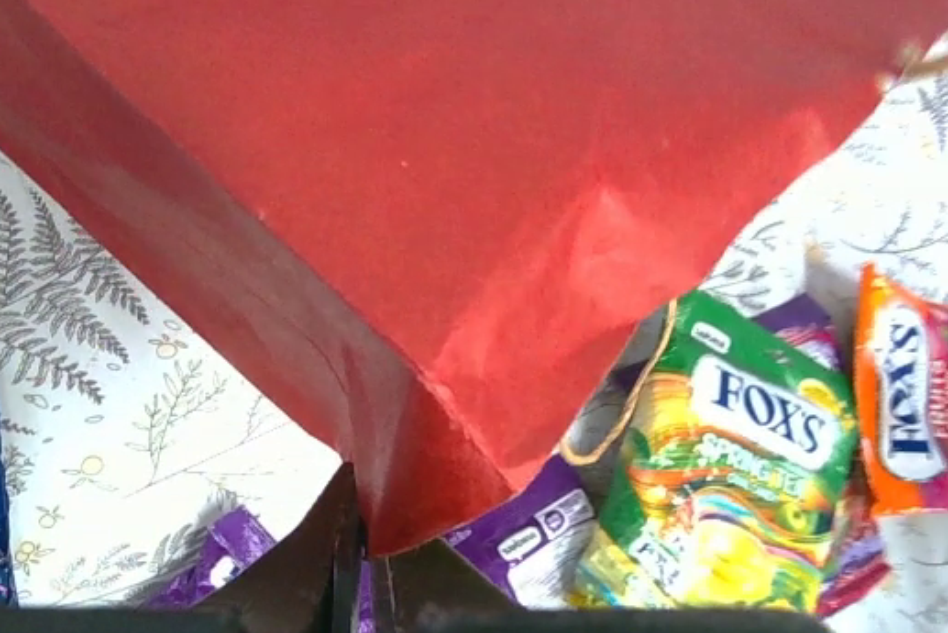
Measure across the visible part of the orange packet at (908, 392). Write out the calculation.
Real size ≈ 12.4 cm
Edges: (908, 290), (908, 510)
Size in pixels = 510 - 290 = 220 px
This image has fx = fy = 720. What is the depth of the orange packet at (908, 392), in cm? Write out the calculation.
Distance from the camera = focal length × real size / size in pixels = 720 × 12.4 / 220 = 40.6 cm
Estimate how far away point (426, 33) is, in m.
0.094
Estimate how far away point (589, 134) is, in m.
0.087
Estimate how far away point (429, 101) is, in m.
0.088
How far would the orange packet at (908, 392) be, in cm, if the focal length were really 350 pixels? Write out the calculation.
Distance from the camera = focal length × real size / size in pixels = 350 × 12.4 / 220 = 19.7 cm
